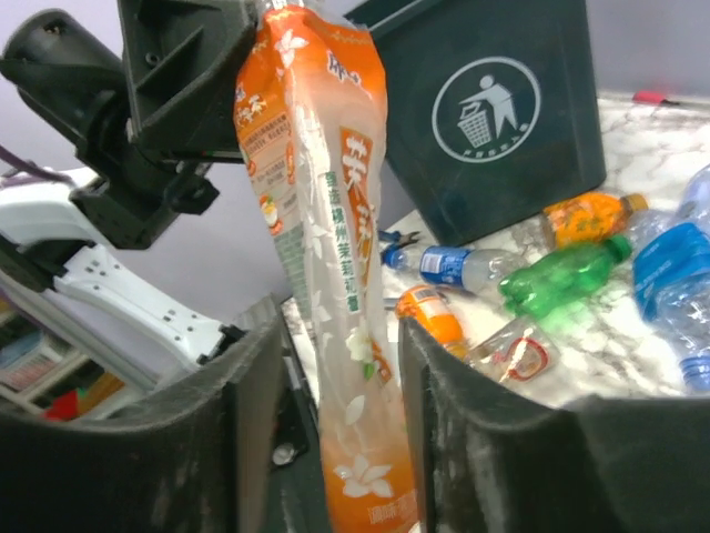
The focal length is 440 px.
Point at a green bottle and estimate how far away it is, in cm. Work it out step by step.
Pixel: (572, 272)
Opposite edges: (505, 305), (629, 245)
Apparent size = √((629 - 505)² + (305 - 245)²) = 138 px
Actual size ≈ 15.9 cm
Distance from the camera = focal length × actual size / apparent size = 440 × 15.9 / 138 = 50.7 cm
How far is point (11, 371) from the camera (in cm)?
220.8
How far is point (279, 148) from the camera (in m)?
0.147
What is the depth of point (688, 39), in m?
0.623
